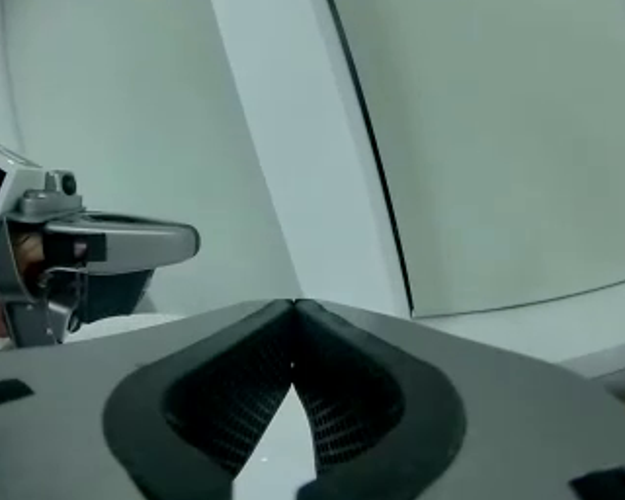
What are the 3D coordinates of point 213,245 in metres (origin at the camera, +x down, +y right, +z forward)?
(-0.007, -0.328, 0.971)

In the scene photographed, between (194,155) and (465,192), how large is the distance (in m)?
0.770

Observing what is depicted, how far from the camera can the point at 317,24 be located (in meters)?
0.426

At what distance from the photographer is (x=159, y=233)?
188 mm

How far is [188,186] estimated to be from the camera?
89.4 centimetres

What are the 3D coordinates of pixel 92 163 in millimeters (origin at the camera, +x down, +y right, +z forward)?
(-310, -920, 1011)

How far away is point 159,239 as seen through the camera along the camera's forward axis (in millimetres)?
188

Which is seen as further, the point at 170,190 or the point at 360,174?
the point at 170,190

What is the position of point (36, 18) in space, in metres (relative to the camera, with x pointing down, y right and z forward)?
(-0.999, -1.354, 0.772)

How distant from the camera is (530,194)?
610 mm

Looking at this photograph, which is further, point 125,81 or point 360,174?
point 125,81

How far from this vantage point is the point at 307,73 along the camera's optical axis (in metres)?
0.476

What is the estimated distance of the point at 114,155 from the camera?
0.946 metres

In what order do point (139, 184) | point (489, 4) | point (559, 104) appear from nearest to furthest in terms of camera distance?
point (489, 4)
point (559, 104)
point (139, 184)

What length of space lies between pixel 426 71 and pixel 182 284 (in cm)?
108.6

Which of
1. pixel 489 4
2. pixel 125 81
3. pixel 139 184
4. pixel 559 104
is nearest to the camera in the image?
pixel 489 4

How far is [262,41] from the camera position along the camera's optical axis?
465mm

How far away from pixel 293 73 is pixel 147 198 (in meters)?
0.777

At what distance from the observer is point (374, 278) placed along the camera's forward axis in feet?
2.138

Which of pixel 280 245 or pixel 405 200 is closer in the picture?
pixel 405 200

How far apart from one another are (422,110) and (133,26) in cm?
94.4

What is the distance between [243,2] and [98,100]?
31.84 inches

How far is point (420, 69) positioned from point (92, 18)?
1178 mm
